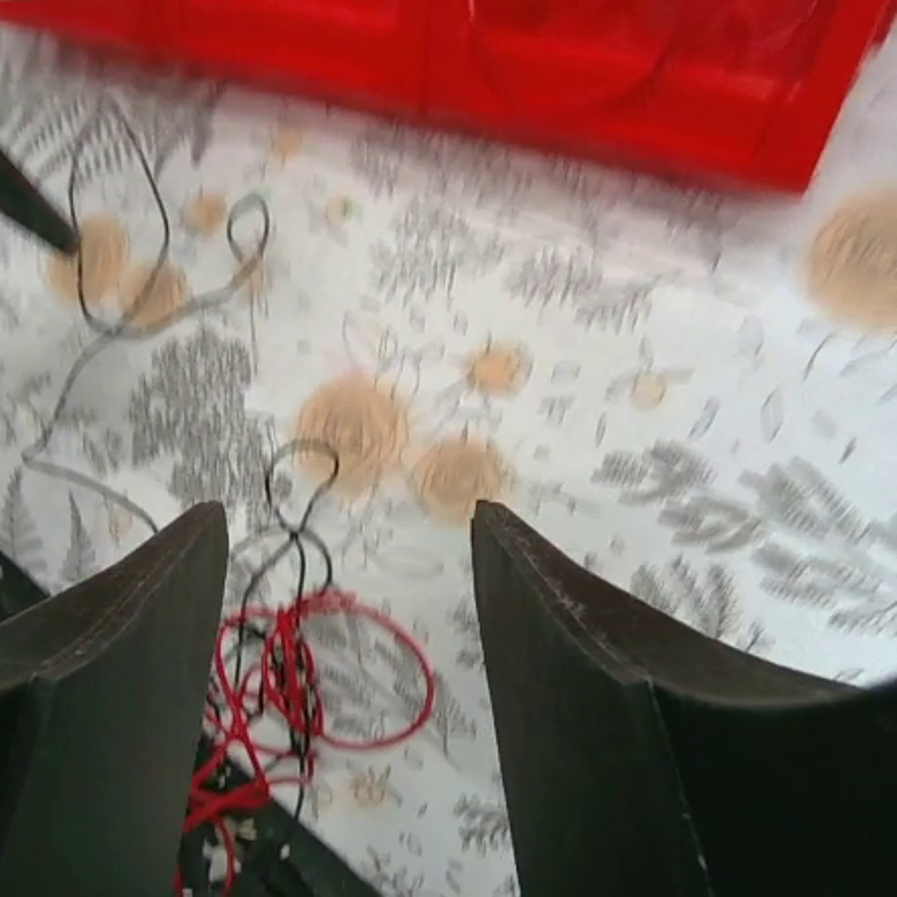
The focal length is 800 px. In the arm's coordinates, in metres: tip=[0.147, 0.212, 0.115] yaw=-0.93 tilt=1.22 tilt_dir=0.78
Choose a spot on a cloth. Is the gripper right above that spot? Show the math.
Cloth: at (734, 395)
Spot straight below the gripper: (473, 585)
Error right in the picture ≈ 0.080 m
Error up in the picture ≈ 0.052 m
Picture right, in the arm's axes = (cos(yaw), sin(yaw)) = (cos(-0.93), sin(-0.93)) = (0.598, -0.802)
Picture up, in the arm's axes = (-sin(yaw), cos(yaw)) = (0.802, 0.598)
Move = error right × picture right + error up × picture up = 0.080 × (0.598, -0.802) + 0.052 × (0.802, 0.598) = (0.090, -0.033) m
Goal = tip + move = (0.147, 0.212) + (0.090, -0.033) = (0.237, 0.179) m
Length of the move = √(0.090² + (-0.033)²) = 0.096 m
Lined up (within 0.02 m)? 0.096 ≥ 0.02, so no
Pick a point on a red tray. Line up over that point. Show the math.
Red tray: at (509, 37)
Spot straight below the gripper: (473, 585)
Error right in the picture ≈ 0.029 m
Error up in the picture ≈ 0.157 m
Picture right, in the arm's axes = (cos(yaw), sin(yaw)) = (cos(-0.93), sin(-0.93)) = (0.598, -0.802)
Picture up, in the arm's axes = (-sin(yaw), cos(yaw)) = (0.802, 0.598)
Move = error right × picture right + error up × picture up = 0.029 × (0.598, -0.802) + 0.157 × (0.802, 0.598) = (0.143, 0.071) m
Goal = tip + move = (0.147, 0.212) + (0.143, 0.071) = (0.290, 0.283) m
Length of the move = √(0.143² + 0.071²) = 0.160 m
Lined up before the move (within 0.02 m)? 0.160 ≥ 0.02, so no
